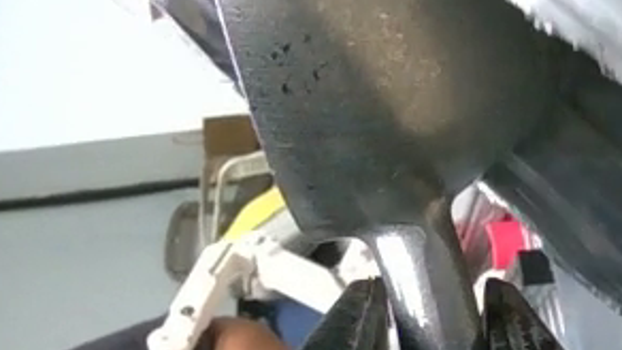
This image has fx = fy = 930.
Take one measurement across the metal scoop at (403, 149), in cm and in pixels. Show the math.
Physical size ≈ 3.4 cm
Edge pixels: (277, 181), (541, 116)
Apparent size = √((541 - 277)² + (181 - 116)²) = 272 px
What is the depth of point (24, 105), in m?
2.628
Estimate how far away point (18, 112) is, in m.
2.620
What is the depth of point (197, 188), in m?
2.901
